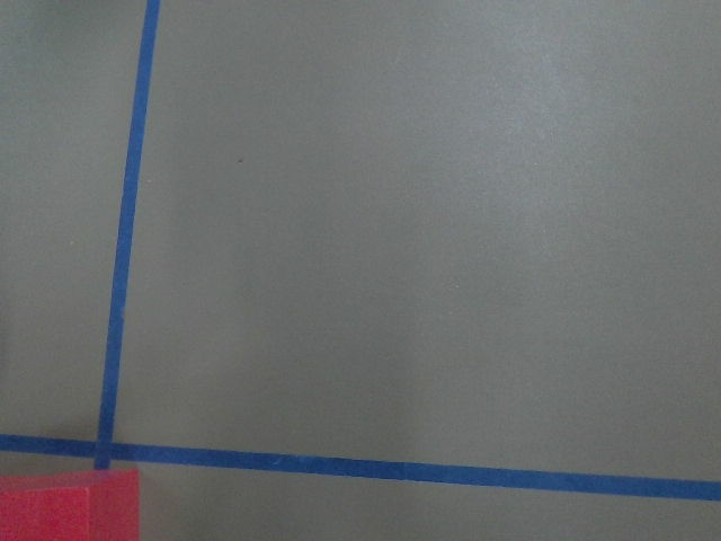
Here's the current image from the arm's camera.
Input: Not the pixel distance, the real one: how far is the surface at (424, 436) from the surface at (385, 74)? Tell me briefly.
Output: As the crow flies, the surface at (424, 436) to the surface at (385, 74) is 228 millimetres.
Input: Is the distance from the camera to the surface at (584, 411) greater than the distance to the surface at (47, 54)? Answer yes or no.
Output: No.
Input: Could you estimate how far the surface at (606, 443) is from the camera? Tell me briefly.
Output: The camera is separated from the surface at (606, 443) by 290 millimetres.
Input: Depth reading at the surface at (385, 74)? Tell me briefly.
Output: The range from the camera to the surface at (385, 74) is 340 millimetres.
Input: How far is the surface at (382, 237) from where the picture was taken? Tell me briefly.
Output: The surface at (382, 237) sits 323 millimetres from the camera.
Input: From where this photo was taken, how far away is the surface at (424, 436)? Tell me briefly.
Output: The surface at (424, 436) lies at roughly 301 millimetres from the camera.
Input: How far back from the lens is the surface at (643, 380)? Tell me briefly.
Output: Relative to the camera, the surface at (643, 380) sits at a depth of 293 millimetres.
